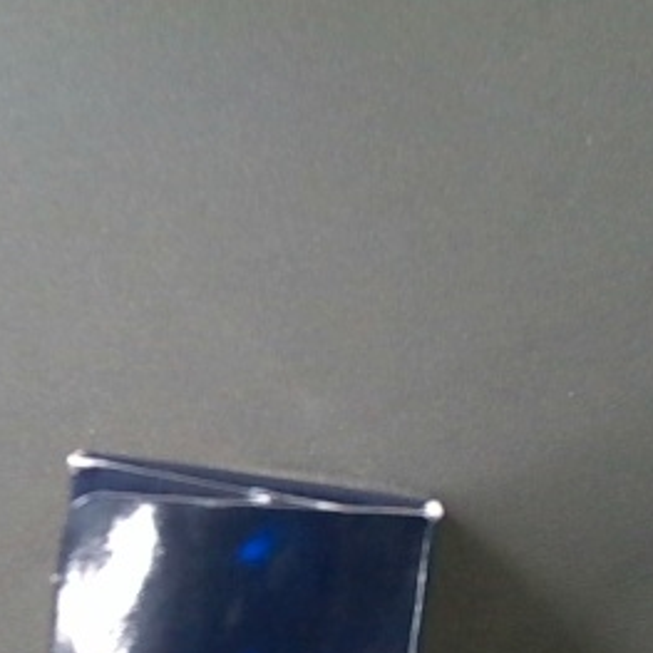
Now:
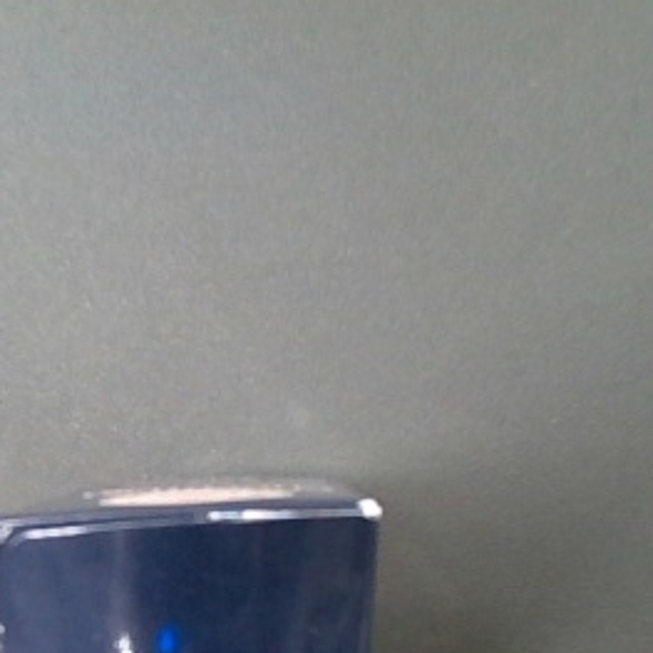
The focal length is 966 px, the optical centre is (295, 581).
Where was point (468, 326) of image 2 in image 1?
[476, 304]
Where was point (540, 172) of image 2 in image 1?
[539, 144]
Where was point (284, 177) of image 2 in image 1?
[282, 170]
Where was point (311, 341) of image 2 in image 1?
[318, 330]
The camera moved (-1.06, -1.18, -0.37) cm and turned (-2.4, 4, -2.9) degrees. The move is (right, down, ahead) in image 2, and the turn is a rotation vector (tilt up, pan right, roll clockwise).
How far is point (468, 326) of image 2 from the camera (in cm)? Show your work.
In image 1: (476, 304)
Lens distortion: small
With the camera's turn undone = (476, 304) rotated by (2.4, -4, 2.9) degrees = (424, 271)
Disparity in y = 271 - 326 = -55 px
Pixels from centre = 271 - 581 = -310 px
Depth = (focal length * move down - pixels from centre * move ahead) / disparity = (966 * (-1.18) - (-310) * (-0.37)) / (-55) = (-1139.88 - 114.7) / (-55) = -1254.58 / (-55) = 22.8 cm
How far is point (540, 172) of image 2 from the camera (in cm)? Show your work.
In image 1: (539, 144)
Lens distortion: small
With the camera's turn undone = (539, 144) rotated by (2.4, -4, 2.9) degrees = (495, 113)
Disparity in y = 113 - 172 = -59 px
Pixels from centre = 113 - 581 = -468 px
Depth = (focal length * move down - pixels from centre * move ahead) / disparity = (966 * (-1.18) - (-468) * (-0.37)) / (-59) = (-1139.88 - 173.16) / (-59) = -1313.04 / (-59) = 22.3 cm
